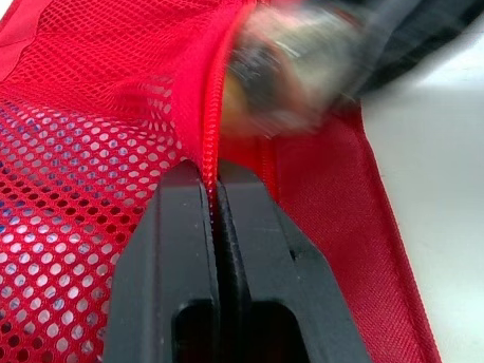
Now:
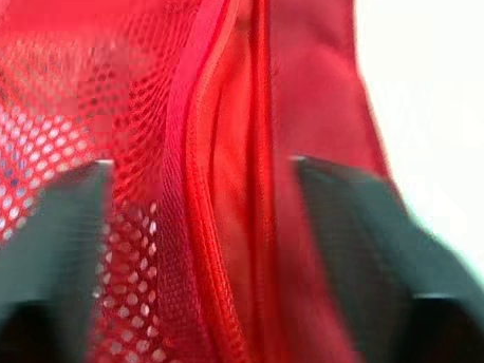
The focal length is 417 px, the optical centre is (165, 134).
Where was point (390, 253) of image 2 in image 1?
on the gripper
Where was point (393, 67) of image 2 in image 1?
[478, 245]
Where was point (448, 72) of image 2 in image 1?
out of view
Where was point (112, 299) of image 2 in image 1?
out of view
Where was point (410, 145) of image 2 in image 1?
out of view
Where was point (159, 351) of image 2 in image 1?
out of view
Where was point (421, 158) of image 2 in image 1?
out of view
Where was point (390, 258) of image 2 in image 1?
on the gripper
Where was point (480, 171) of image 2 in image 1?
out of view
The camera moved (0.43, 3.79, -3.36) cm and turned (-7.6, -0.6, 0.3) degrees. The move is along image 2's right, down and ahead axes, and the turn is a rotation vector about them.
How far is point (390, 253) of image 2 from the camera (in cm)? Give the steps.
Same point in image 1: it moves with the camera, so can't triangulate
Depth by eye ≈ 6.5 cm
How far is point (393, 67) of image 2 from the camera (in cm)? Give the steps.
Same point in image 1: (478, 245)
Lens distortion: small
Without the rotation = (478, 245) rotated by (7.6, 0.6, -0.3) degrees = (477, 186)
Disparity in y = 186 - 67 = 119 px
Pixels from centre = 186 - 134 = 52 px
Depth = (focal length * move down - pixels from centre * move ahead) / disparity = (417 * 3.79 - 52 * (-3.36)) / 119 = (1580.43 - (-174.72)) / 119 = 1755.15 / 119 = 14.7 cm
